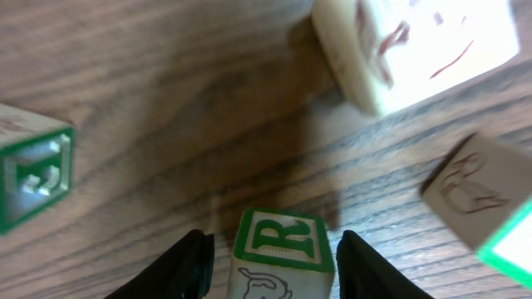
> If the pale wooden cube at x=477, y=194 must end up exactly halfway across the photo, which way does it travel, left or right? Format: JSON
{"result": "left"}
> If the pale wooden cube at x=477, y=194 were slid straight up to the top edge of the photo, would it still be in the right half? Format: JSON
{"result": "yes"}
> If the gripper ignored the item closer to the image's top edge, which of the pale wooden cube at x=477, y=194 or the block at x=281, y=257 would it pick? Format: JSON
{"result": "the block"}
